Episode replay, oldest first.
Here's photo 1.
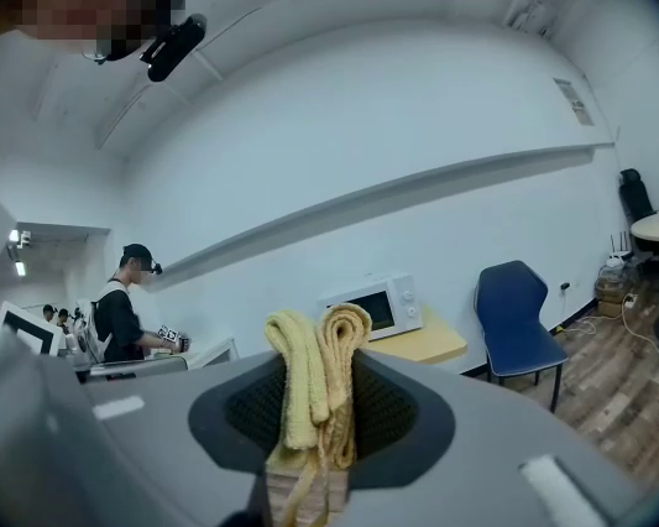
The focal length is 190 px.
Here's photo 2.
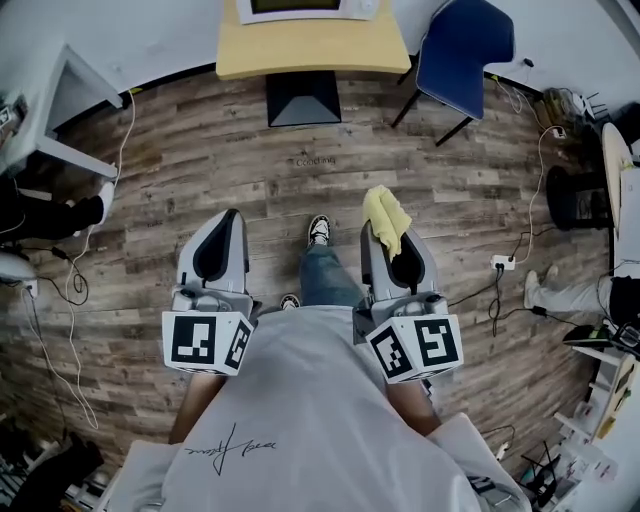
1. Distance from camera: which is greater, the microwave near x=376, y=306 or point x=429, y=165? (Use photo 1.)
Between the microwave near x=376, y=306 and point x=429, y=165, the object deeper in the scene is point x=429, y=165.
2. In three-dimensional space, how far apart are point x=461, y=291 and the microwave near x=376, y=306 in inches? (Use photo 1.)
As the crow flies, point x=461, y=291 to the microwave near x=376, y=306 is 29.5 inches.
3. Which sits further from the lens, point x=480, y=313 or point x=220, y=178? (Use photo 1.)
Of point x=220, y=178 and point x=480, y=313, the more remote from the camera is point x=220, y=178.
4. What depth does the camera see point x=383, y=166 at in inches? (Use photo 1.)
The estimated depth of point x=383, y=166 from the camera is 40.9 inches.
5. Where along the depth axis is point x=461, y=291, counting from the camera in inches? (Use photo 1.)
From the lens, point x=461, y=291 is about 44.0 inches away.
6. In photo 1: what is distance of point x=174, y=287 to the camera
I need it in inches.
The distance from the camera to point x=174, y=287 is 61.5 inches.
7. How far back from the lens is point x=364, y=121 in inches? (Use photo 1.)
Judging by eye, point x=364, y=121 is 41.0 inches from the camera.
